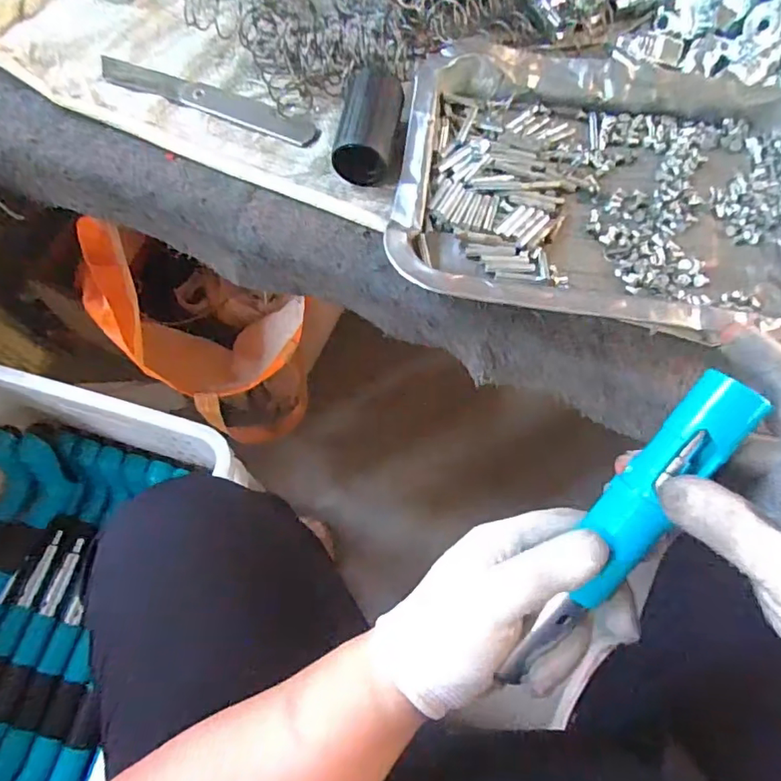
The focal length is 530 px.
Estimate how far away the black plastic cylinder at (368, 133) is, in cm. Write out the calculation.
Edges: (383, 68), (354, 185)
True span ≈ 7.2 cm
Apparent span = √((383 - 354)² + (185 - 68)²) = 121 px
Distance from the camera = focal length · true span / apparent span = 530 · 7.2 / 121 = 31.5 cm
